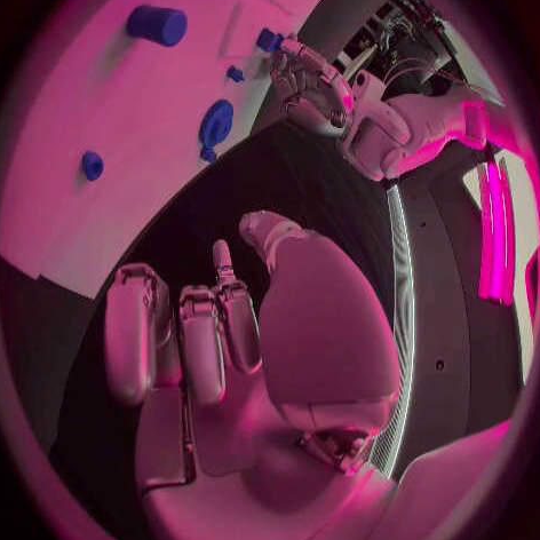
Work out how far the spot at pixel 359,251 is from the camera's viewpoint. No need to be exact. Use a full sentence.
The distance between the lens and the spot at pixel 359,251 is 110 centimetres.
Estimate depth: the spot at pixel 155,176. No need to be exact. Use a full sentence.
Along the camera's viewing axis, the spot at pixel 155,176 is 13 centimetres out.
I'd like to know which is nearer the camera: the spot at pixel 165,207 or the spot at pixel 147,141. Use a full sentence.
Of the spot at pixel 165,207 and the spot at pixel 147,141, the shallower in depth is the spot at pixel 147,141.
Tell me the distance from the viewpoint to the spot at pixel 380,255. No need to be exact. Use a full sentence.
In this image, the depth of the spot at pixel 380,255 is roughly 142 centimetres.
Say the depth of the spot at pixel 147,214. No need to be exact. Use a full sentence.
Seen from the camera, the spot at pixel 147,214 lies at a depth of 16 centimetres.
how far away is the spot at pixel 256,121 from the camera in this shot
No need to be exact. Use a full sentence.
The estimated depth of the spot at pixel 256,121 from the camera is 29 centimetres.
